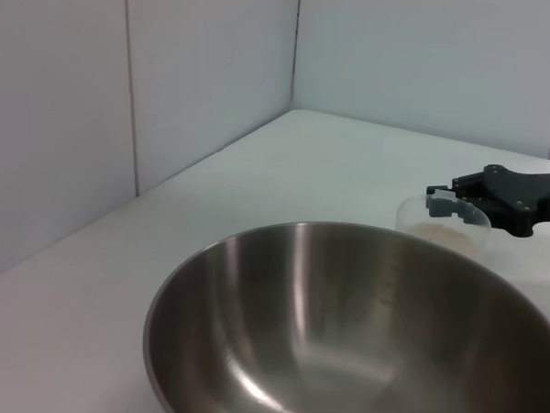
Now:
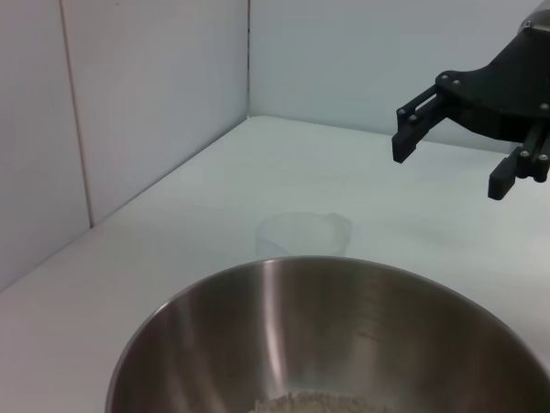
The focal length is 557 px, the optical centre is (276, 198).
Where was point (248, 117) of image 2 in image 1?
[290, 109]
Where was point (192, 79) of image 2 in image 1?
[239, 68]
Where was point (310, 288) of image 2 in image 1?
[337, 254]
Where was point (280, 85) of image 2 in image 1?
[321, 82]
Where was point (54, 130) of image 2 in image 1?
[114, 101]
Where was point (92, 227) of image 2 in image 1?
[137, 195]
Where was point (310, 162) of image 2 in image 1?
[345, 155]
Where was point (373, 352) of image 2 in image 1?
[391, 318]
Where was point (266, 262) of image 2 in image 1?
[298, 225]
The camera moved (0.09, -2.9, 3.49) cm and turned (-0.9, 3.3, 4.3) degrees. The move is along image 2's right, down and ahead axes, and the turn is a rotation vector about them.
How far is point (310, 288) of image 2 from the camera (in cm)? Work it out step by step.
Same point in image 1: (337, 254)
Lens distortion: small
With the camera's turn undone = (337, 254) rotated by (0.9, -3.3, -4.3) degrees = (308, 241)
Shift in y = 241 − 288 = -47 px
Pixels from centre = 241 − 198 = 43 px
Depth = (focal length × move down − pixels from centre × move ahead) / shift = (557 × (-2.9) − 43 × 3.49) / (-47) = (-1615.3 − 150.07) / (-47) = -1765.37 / (-47) = 37.6 cm
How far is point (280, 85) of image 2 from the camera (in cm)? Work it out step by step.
Same point in image 1: (321, 82)
Lens distortion: small
With the camera's turn undone = (321, 82) rotated by (0.9, -3.3, -4.3) degrees = (280, 71)
Shift in y = 71 − 85 = -14 px
Pixels from centre = 71 − 198 = -127 px
Depth = (focal length × move down − pixels from centre × move ahead) / shift = (557 × (-2.9) − (-127) × 3.49) / (-14) = (-1615.3 − (-443.23)) / (-14) = -1172.07 / (-14) = 83.7 cm
